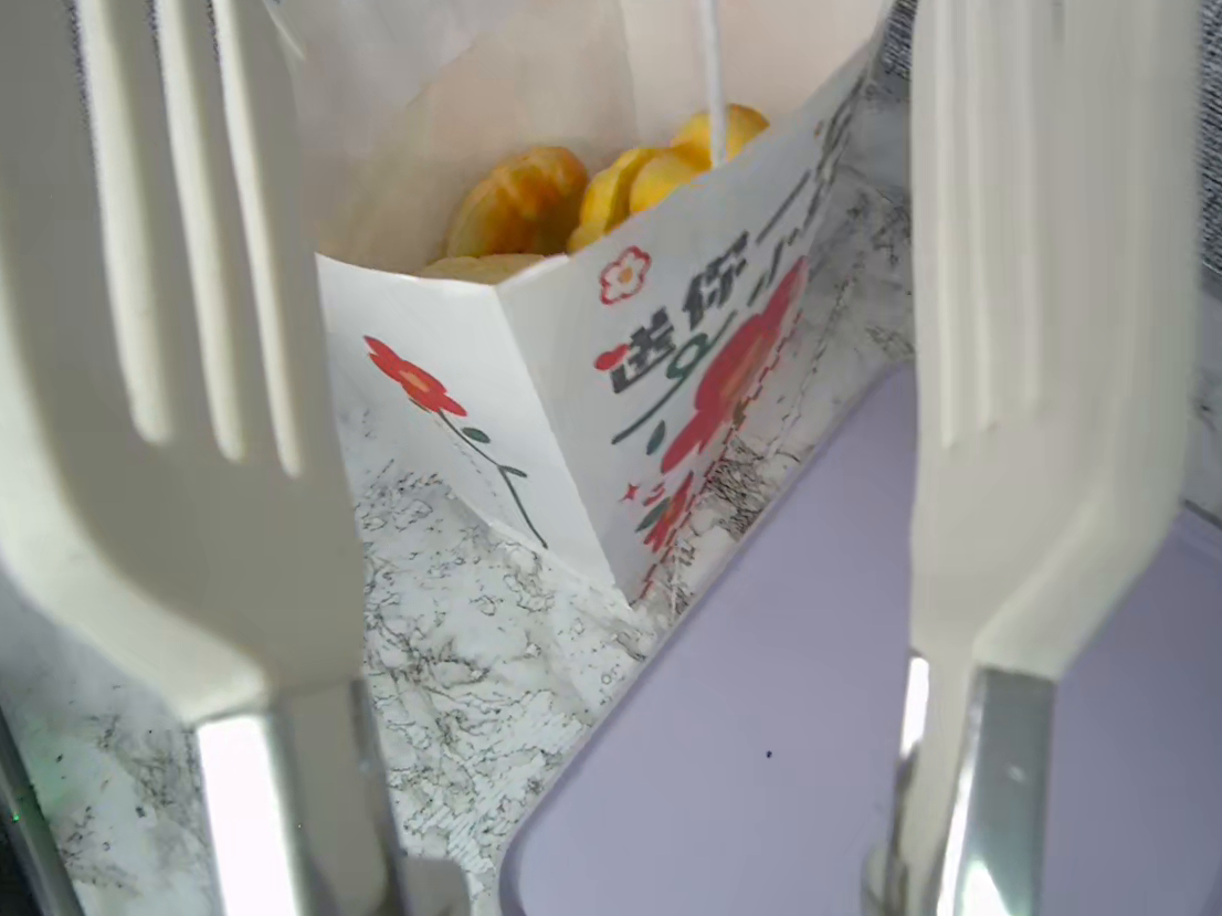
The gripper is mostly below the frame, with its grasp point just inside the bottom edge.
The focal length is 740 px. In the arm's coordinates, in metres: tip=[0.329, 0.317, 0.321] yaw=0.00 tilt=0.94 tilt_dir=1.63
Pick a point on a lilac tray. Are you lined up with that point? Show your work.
Lilac tray: at (680, 883)
Where the gripper would land if lowered vertically: (720, 888)
Offset right in the picture: about -0.021 m
Offset up in the picture: about 0.002 m
Picture right, in the arm's axes = (cos(yaw), sin(yaw)) = (cos(0.00), sin(0.00)) = (1.000, 0.000)
Picture up, in the arm's axes = (-sin(yaw), cos(yaw)) = (0.000, 1.000)
Move = offset right * picture right + offset up * picture up = -0.021 * (1.000, 0.000) + 0.002 * (0.000, 1.000) = (-0.021, 0.002) m
Target = tip + move = (0.329, 0.317) + (-0.021, 0.002) = (0.308, 0.319) m
Length of the move = sqrt((-0.021)^2 + 0.002^2) = 0.021 m
Lined up (within 0.02 m)? 0.021 >= 0.02, so no
